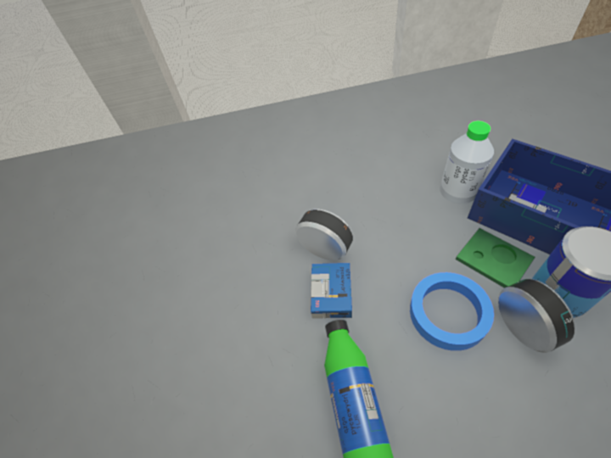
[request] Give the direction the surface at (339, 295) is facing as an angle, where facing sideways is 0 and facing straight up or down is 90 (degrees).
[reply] 90
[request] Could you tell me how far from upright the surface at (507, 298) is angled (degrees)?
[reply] 0
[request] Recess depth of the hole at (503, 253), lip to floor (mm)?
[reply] 7
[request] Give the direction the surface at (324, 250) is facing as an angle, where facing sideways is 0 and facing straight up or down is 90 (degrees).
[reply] 0
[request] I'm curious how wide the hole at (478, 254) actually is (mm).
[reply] 14
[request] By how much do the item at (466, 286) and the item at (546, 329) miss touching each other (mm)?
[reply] 8
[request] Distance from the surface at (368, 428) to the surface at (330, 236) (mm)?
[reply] 241
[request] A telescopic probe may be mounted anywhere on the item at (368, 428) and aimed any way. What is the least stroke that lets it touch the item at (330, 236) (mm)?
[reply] 101
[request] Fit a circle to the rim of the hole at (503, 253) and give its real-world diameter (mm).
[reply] 35
